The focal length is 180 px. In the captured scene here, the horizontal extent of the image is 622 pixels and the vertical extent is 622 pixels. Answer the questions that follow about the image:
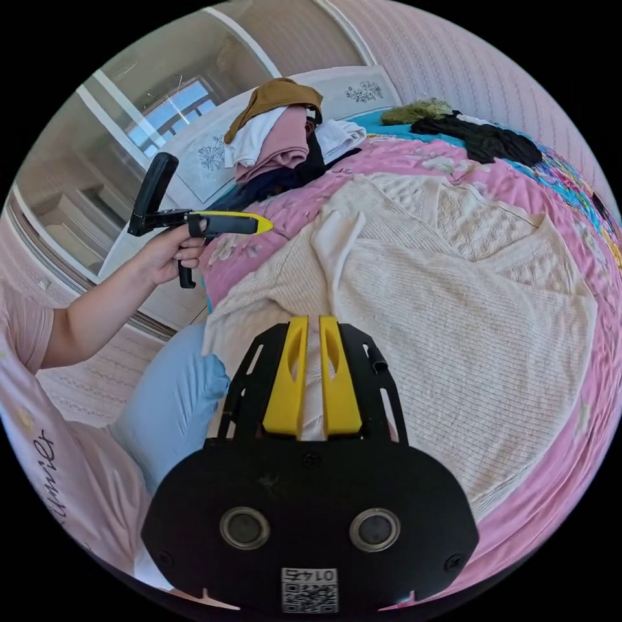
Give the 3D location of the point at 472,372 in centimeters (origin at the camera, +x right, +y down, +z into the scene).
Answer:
(19.3, 6.4, 16.5)

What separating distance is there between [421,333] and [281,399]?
214 mm

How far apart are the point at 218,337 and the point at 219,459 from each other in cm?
39.0

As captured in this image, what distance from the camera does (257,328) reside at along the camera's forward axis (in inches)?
13.47

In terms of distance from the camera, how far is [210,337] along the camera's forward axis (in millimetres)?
389

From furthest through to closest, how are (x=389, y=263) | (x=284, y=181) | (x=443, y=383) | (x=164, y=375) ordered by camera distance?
(x=284, y=181) > (x=164, y=375) > (x=389, y=263) > (x=443, y=383)

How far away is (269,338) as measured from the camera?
97 millimetres

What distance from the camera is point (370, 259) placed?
0.299 m

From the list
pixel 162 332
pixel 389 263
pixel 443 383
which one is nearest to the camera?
pixel 443 383

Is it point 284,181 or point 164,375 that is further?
point 284,181

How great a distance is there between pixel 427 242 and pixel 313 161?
508 millimetres

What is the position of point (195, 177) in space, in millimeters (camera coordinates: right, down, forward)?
(-768, -933, 840)

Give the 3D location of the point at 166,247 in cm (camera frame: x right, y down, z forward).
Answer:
(-20.1, -9.9, 19.3)

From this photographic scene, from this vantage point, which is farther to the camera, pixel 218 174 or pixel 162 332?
pixel 162 332

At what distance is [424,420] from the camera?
0.170 metres

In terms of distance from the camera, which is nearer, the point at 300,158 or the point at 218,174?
the point at 300,158

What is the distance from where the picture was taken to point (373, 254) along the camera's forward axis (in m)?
0.300

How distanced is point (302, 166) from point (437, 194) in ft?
1.447

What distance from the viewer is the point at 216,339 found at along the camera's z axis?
385 mm

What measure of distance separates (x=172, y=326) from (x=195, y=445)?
5.111 ft

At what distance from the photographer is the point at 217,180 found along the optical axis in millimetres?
929

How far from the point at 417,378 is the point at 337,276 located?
20.2 centimetres

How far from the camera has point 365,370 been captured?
3.13 inches
